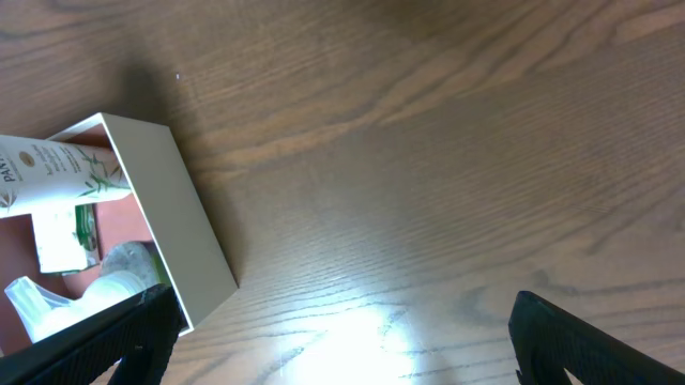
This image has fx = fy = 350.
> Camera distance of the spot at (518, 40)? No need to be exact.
Seen from the camera, the spot at (518, 40) lies at a depth of 32 cm.
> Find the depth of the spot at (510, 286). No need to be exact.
In camera coordinates, the spot at (510, 286) has a depth of 34 cm.
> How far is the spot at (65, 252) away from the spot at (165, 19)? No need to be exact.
Measured in 3D, the distance from the spot at (65, 252) to the spot at (165, 19) is 26 cm.
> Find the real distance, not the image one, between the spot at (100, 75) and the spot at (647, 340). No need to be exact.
distance from the spot at (100, 75) to the spot at (647, 340) is roughly 61 cm
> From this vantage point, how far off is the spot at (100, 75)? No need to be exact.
In camera coordinates, the spot at (100, 75) has a depth of 37 cm.
